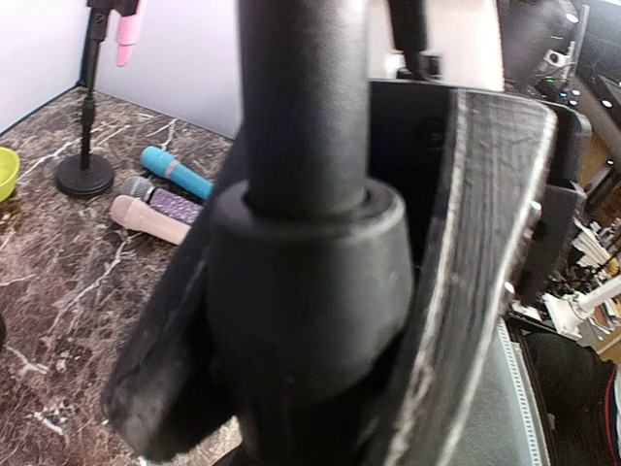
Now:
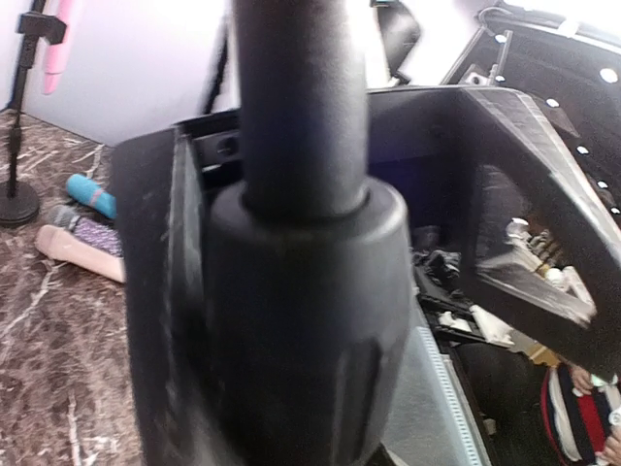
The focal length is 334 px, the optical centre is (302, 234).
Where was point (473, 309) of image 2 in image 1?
[545, 298]
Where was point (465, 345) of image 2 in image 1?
[535, 334]
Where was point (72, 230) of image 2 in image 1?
[147, 201]
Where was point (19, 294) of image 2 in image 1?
[91, 263]
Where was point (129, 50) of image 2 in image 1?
[200, 26]
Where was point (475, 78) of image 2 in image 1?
[554, 55]
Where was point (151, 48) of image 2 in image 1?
[223, 23]
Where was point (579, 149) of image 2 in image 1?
out of view
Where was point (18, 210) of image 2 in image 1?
[91, 181]
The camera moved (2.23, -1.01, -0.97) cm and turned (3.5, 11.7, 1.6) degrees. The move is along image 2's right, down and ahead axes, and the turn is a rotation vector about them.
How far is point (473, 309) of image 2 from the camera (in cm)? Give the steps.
Match in image 1: (545, 298)
Lens distortion: too large to triangulate
Estimated depth ≈ 99.5 cm
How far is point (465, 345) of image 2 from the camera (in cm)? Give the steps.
Match in image 1: (535, 334)
Lens distortion: too large to triangulate
Estimated depth ≈ 83.5 cm
